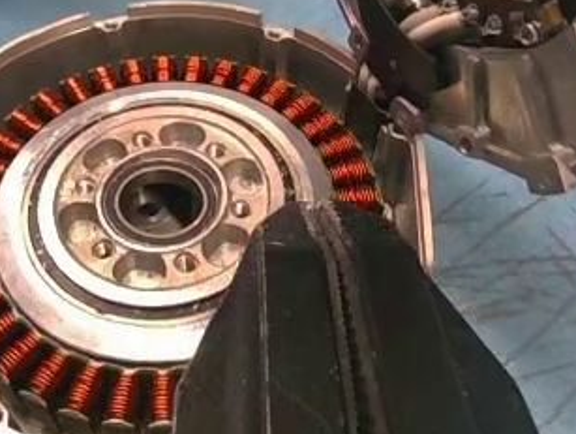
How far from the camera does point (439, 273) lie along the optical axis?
0.528ft

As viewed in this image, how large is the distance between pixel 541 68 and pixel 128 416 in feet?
0.261

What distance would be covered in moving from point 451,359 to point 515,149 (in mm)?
56

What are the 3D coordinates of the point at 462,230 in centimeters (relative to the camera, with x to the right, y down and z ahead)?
(3.8, 0.3, 16.7)

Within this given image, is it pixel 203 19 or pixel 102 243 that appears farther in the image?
pixel 203 19

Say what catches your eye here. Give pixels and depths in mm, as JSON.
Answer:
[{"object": "motor housing", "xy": [141, 254], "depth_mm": 128}]

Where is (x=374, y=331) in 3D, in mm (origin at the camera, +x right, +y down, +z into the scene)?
(8, 11, 72)

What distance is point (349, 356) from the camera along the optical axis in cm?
7.0

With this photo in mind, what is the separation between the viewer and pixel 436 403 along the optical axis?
66mm

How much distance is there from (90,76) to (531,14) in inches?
3.52

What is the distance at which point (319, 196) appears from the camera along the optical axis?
0.136 m

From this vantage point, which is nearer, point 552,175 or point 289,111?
point 552,175

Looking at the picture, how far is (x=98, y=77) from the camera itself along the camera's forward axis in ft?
0.500

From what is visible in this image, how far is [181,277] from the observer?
125mm

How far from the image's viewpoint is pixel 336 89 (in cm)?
15.5

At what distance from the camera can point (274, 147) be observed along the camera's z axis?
143mm
